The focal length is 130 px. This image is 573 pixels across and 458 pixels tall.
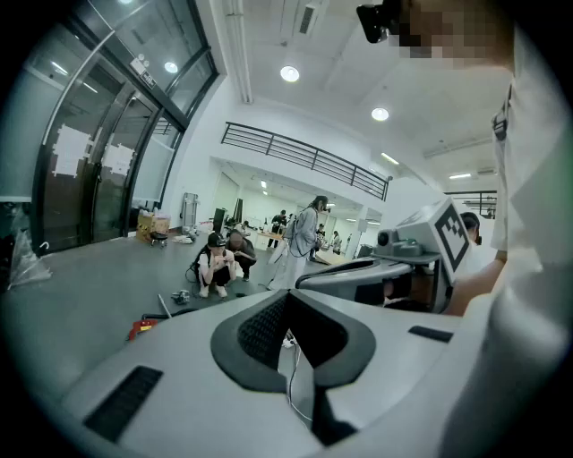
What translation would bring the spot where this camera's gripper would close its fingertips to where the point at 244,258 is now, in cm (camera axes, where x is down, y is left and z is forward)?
(43.2, 64.9, 181.6)

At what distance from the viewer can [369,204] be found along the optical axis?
4.67 m

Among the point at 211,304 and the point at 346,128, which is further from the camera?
the point at 346,128

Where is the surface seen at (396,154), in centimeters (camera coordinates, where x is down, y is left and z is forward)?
(-307.0, -464.6, 448.7)

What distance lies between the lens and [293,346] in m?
1.04

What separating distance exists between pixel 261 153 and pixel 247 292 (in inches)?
150.98

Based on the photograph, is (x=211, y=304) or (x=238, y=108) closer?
(x=211, y=304)

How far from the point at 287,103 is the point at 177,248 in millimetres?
5322

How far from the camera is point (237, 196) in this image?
7755 millimetres

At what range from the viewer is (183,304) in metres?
1.08

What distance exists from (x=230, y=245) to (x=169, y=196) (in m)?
2.25

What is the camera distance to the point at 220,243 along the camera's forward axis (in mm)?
1284

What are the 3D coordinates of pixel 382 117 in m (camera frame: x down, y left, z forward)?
(-3.565, -3.119, 3.181)

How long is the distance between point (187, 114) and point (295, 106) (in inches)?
133.84

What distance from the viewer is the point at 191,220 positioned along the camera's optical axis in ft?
11.00

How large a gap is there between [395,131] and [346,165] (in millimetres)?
2300

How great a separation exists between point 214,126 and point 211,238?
375.9 centimetres

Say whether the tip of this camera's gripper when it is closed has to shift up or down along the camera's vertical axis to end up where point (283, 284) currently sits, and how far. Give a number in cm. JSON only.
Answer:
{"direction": "down", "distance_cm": 80.9}

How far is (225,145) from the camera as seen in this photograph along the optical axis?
3.63 m

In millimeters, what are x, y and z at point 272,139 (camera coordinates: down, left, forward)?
(-2727, 489, 3864)

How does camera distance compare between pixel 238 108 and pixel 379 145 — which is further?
pixel 379 145

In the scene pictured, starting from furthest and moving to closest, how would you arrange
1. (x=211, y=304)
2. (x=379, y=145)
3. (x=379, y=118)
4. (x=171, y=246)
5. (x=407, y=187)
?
1. (x=379, y=145)
2. (x=407, y=187)
3. (x=379, y=118)
4. (x=171, y=246)
5. (x=211, y=304)

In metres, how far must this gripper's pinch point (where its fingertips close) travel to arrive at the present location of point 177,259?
2.61

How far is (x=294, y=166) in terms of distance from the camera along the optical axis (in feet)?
13.34

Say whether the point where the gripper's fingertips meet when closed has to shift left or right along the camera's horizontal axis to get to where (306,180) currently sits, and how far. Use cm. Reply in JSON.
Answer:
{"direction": "right", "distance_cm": 58.8}

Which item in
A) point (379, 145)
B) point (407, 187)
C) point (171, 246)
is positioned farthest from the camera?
point (379, 145)

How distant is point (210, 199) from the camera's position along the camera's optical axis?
477.3cm
